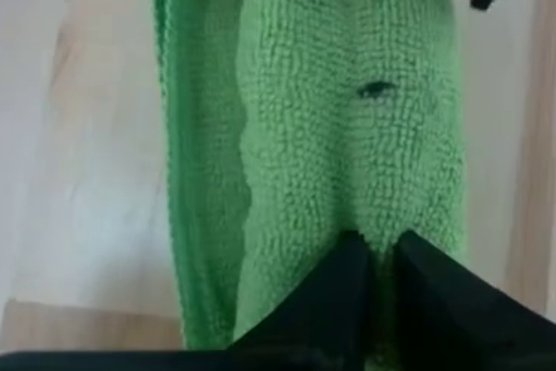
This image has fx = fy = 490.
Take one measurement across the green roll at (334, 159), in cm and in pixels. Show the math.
True size: about 6.7 cm
Endpoints: (170, 170), (462, 151)
Apparent size = sqrt((462 - 170)^2 + (170 - 151)^2) = 293 px
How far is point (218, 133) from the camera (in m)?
0.115
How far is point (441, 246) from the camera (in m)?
0.105
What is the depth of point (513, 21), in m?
0.136
